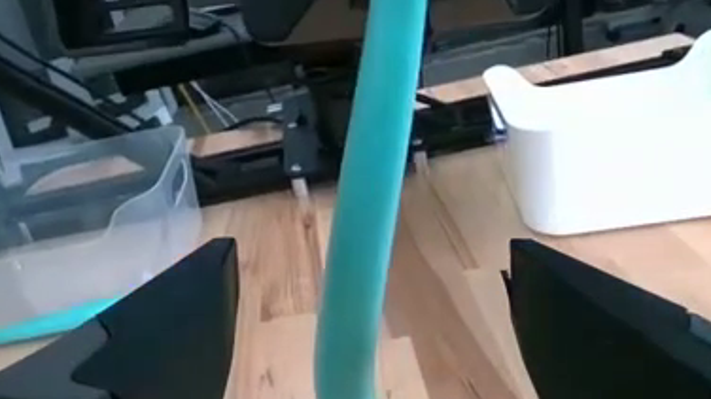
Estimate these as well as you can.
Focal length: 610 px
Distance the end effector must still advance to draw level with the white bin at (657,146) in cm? 25
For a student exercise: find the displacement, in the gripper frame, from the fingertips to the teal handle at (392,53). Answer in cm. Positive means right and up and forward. (0, 4, 0)
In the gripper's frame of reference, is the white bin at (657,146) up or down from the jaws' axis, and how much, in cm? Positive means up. -7
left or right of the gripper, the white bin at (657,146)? right
